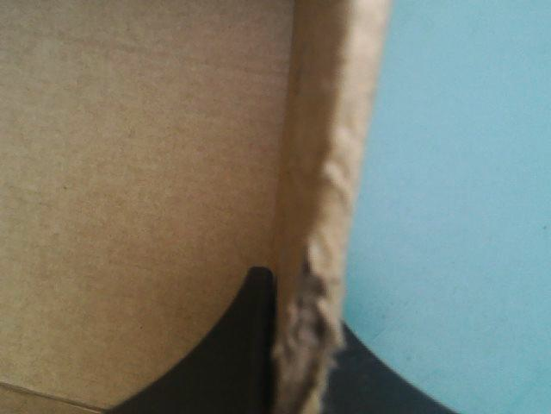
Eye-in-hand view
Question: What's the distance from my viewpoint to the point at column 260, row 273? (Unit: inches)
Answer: 4.5 inches.

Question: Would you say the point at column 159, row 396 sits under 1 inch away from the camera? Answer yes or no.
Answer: No.

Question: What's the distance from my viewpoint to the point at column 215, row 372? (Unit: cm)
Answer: 7.0 centimetres.

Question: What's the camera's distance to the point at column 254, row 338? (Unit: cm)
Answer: 8.2 centimetres.

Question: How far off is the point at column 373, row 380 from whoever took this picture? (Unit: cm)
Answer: 6.9 centimetres.

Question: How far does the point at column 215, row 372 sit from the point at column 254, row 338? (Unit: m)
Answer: 0.013 metres.

